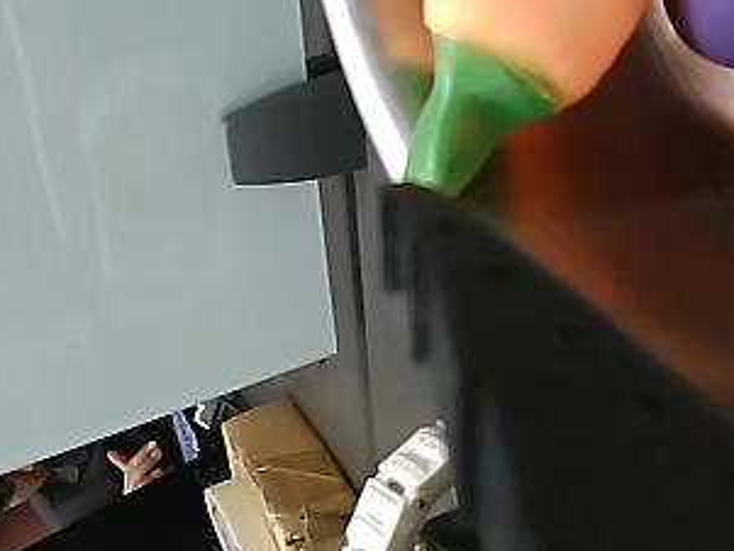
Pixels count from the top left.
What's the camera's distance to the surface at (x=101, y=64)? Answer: Depth: 0.476 m.
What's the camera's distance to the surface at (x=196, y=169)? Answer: Depth: 0.525 m.
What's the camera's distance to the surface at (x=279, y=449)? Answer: Depth: 0.692 m.
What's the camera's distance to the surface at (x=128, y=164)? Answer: Depth: 0.507 m.
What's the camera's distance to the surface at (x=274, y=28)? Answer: Depth: 0.503 m.
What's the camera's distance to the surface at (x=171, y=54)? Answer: Depth: 0.488 m.
